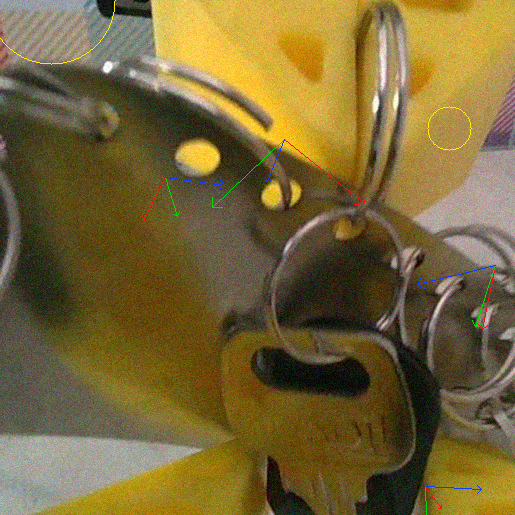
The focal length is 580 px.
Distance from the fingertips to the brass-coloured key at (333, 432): 23 mm.
